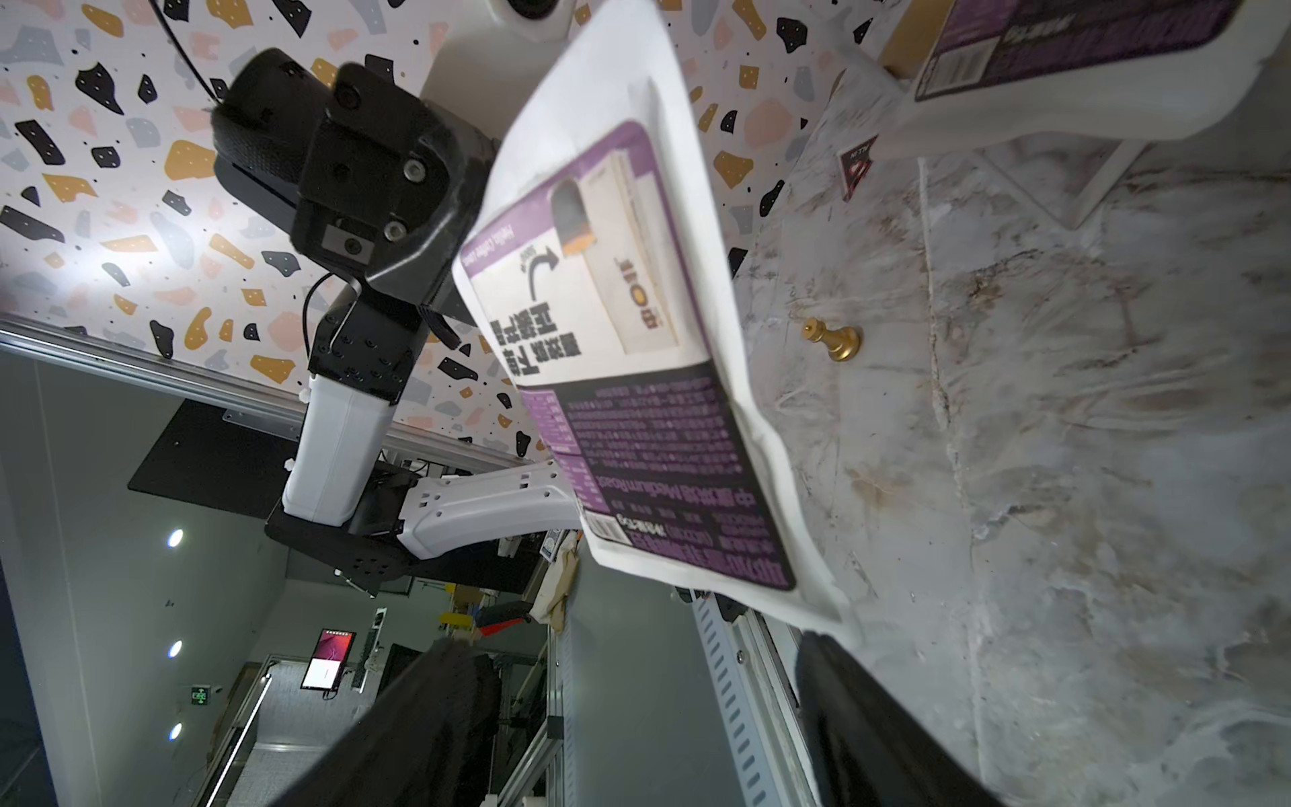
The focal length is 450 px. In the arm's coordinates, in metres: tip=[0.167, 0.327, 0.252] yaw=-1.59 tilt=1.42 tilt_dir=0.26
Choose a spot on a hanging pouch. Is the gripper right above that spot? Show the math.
Hanging pouch: pixel (629, 350)
Going straight down, the gripper lands at: (1188, 769)
Error right in the image ≈ 0.029 m (measured in the arm's xy plane; from this camera angle, the point appears left of the landing spot)
Error up in the image ≈ 0.053 m
Image right, in the arm's axes = (cos(yaw), sin(yaw)) = (cos(-1.59), sin(-1.59)) = (-0.019, -1.000)
Image up, in the arm's axes = (-sin(yaw), cos(yaw)) = (1.000, -0.019)
Move = error right · image right + error up · image up = 0.029 · (-0.019, -1.000) + 0.053 · (1.000, -0.019) = (0.052, -0.030) m
Target = tip + move = (0.167, 0.327) + (0.052, -0.030) = (0.219, 0.297) m
Length of the move = √(0.052² + (-0.030)²) = 0.060 m
Lined up (within 0.02 m)? 0.060 ≥ 0.02, so no
